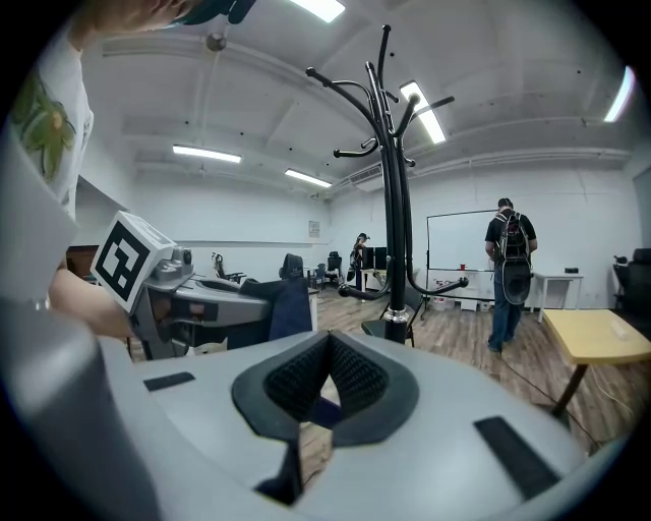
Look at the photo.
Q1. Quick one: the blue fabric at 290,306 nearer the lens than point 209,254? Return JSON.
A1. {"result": true}

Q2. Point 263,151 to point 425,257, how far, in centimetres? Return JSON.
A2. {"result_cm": 424.8}

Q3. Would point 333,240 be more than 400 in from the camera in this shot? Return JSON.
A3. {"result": false}

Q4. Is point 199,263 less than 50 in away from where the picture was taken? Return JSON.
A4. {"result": false}

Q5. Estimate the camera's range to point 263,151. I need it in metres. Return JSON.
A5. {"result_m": 2.850}

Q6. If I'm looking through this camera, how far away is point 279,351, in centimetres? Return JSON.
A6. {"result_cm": 7.4}

